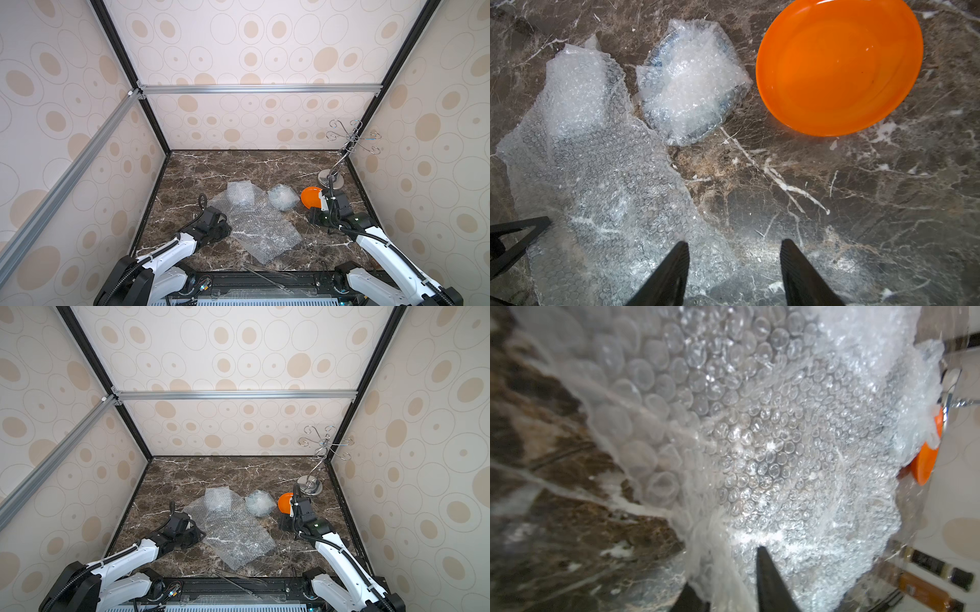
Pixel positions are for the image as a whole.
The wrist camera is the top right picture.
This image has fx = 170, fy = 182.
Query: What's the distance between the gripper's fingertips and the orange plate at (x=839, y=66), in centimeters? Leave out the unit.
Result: 20.5
